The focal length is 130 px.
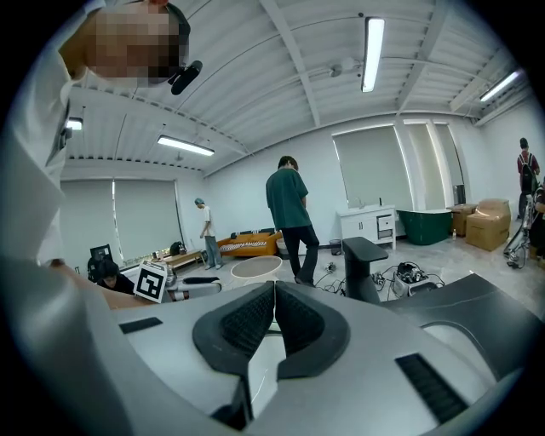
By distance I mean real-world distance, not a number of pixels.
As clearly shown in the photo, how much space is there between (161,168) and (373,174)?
17.296ft

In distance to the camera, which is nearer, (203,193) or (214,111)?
(214,111)

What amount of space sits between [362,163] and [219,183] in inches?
155.42

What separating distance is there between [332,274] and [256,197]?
254.0cm

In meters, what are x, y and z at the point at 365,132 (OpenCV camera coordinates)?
(2.001, -1.924, 2.146)

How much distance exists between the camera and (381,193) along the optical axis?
7.327ft

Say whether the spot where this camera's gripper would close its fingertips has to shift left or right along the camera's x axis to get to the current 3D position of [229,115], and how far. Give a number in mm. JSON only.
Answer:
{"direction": "left", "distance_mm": 793}

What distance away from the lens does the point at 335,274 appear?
1672 millimetres

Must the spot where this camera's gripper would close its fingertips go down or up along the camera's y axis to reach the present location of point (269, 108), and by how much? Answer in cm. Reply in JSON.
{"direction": "up", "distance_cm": 203.9}

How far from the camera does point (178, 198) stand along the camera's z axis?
128.46 inches

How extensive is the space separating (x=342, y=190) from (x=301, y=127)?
165.2 centimetres

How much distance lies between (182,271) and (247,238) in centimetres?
185.8

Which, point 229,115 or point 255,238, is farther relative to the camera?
point 255,238

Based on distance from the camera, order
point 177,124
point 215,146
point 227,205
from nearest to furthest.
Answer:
point 177,124 < point 215,146 < point 227,205

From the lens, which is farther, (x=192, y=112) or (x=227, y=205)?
(x=227, y=205)

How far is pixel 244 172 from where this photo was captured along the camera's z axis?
3.421 metres

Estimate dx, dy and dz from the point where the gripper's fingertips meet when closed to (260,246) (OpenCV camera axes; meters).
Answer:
(-0.305, 0.521, 2.590)

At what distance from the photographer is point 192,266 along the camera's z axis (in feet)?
9.577

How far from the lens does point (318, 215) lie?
275.6cm

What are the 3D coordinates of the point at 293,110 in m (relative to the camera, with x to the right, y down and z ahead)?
(0.351, -2.070, 1.978)

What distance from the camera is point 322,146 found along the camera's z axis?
2.531 metres

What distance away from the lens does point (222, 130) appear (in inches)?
87.23

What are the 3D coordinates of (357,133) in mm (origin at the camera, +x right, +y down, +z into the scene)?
(1819, -1911, 2226)

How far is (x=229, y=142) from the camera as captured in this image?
2.552 m

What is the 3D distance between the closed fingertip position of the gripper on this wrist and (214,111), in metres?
2.599

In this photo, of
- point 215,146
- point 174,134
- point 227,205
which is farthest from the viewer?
point 227,205

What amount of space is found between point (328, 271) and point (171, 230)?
4046 mm
